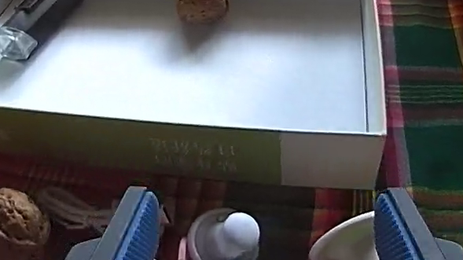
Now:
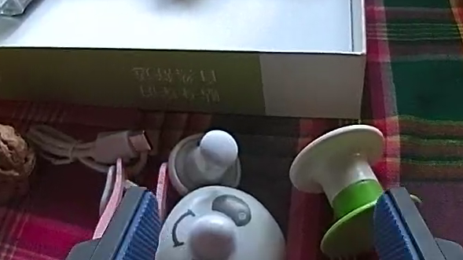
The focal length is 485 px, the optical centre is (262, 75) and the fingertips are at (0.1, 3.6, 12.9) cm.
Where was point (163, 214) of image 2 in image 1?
out of view
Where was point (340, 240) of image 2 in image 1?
out of view
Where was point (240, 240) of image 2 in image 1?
out of view
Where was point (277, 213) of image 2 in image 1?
out of view
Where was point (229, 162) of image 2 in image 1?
[251, 245]
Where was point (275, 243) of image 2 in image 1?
out of view
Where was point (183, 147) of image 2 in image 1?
[202, 223]
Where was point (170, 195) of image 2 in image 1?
out of view
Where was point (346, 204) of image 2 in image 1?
out of view
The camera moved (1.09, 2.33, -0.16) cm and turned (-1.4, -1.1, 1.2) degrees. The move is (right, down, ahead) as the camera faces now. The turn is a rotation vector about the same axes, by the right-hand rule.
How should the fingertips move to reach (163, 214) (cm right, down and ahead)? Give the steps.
Same point in image 1: out of view, so can't triangulate
Estimated depth ≈ 15.7 cm
Right of the camera ≈ -3.3 cm
Down from the camera ≈ 4.7 cm
Offset = (right, down, depth) − fingertips = (-3.3, 4.7, 15.7) − (0.1, 3.6, 12.9) = (-3.4, 1.1, 2.8) cm
Between the fingers? no
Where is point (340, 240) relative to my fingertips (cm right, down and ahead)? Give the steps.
Same point in image 1: out of view, so can't triangulate
Estimated depth ≈ 13.7 cm
Right of the camera ≈ 2.3 cm
Down from the camera ≈ 4.9 cm
Offset = (right, down, depth) − fingertips = (2.3, 4.9, 13.7) − (0.1, 3.6, 12.9) = (2.2, 1.3, 0.8) cm
Between the fingers? maybe
